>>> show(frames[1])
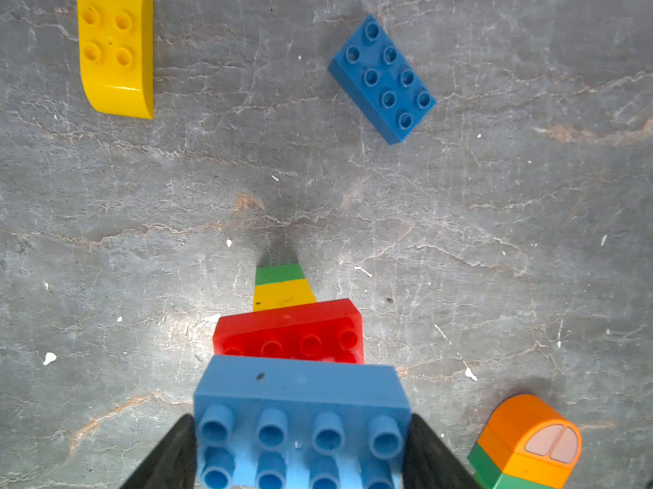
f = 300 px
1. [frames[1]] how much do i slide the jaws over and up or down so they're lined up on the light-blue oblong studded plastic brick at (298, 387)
Left: 1 mm, then up: 15 mm
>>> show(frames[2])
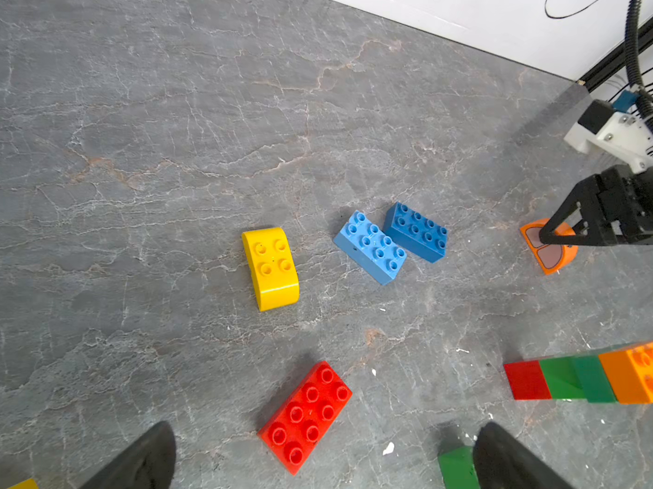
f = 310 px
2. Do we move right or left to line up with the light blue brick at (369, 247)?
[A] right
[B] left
A
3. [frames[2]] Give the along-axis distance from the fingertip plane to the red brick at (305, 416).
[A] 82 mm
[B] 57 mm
A
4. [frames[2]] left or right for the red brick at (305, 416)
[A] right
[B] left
B
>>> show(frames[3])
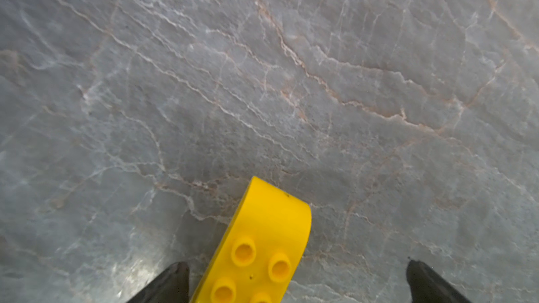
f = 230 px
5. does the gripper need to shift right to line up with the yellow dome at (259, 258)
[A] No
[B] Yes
A
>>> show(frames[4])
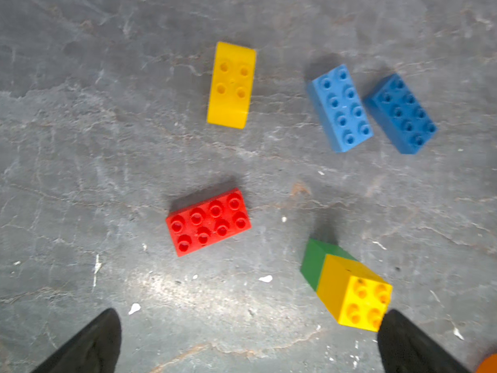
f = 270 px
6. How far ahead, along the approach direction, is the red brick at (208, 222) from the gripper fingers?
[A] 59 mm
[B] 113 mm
B
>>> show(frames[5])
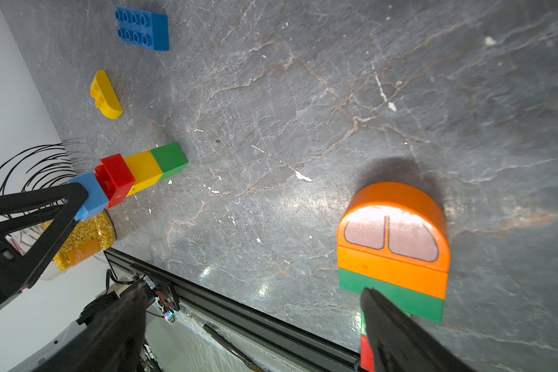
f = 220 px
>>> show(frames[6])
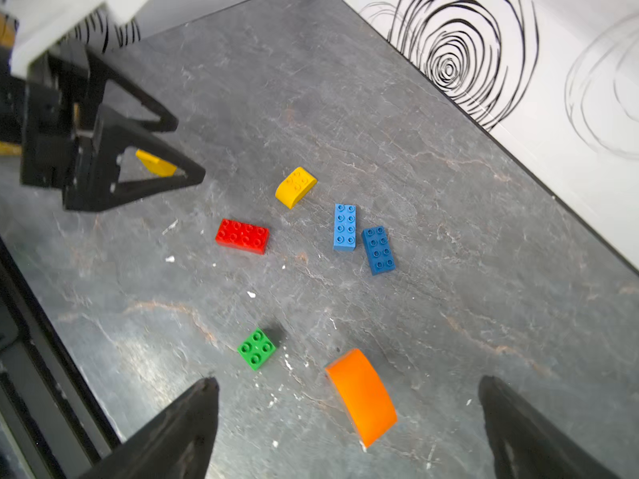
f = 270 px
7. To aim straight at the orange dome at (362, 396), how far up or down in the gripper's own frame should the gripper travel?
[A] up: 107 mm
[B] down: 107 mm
B
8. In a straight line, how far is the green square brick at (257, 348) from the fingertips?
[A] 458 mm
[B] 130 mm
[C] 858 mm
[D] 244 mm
D
